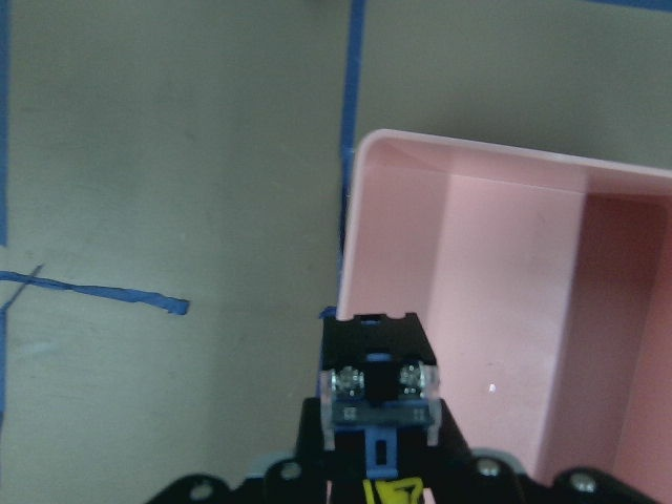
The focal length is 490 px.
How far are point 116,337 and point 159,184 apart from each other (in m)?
0.116

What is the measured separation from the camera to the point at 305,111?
1.094 feet

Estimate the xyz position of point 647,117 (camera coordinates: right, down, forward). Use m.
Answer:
(0.214, -0.094, 0.335)

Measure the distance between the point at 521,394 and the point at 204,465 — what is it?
9.54 inches

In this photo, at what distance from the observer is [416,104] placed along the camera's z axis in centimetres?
33.3

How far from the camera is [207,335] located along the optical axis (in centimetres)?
35.3

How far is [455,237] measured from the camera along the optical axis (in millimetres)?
344

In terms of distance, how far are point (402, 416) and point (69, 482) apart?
35.0 cm

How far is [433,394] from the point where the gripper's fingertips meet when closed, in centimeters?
3.9

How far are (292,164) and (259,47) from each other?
8.0 cm

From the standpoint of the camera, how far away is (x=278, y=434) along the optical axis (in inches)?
14.29

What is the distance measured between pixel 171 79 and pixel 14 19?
112 mm

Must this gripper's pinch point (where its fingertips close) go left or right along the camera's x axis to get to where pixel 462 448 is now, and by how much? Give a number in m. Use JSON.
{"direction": "right", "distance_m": 0.020}

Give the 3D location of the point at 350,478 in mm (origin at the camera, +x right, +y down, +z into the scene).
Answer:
(3, 60, 129)

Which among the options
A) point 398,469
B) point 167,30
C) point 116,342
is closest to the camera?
point 398,469

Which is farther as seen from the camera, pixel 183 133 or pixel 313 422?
pixel 183 133

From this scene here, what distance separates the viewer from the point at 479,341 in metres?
0.354

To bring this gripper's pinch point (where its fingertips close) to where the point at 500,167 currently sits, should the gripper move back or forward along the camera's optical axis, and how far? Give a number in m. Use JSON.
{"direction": "forward", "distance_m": 0.127}

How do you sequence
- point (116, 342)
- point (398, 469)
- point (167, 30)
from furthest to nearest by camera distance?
point (116, 342) > point (167, 30) > point (398, 469)

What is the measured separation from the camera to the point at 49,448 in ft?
1.193

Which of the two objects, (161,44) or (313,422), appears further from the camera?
(161,44)

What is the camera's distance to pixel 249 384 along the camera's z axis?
35.8cm

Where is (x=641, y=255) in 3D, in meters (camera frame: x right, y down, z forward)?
(0.217, 0.001, 0.347)

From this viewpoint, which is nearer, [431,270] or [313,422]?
[313,422]

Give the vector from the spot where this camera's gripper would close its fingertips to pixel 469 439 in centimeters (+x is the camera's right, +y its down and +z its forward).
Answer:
(8.7, 8.1, 20.4)

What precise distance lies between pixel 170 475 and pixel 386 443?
0.299 meters

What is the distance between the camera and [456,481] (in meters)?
0.117
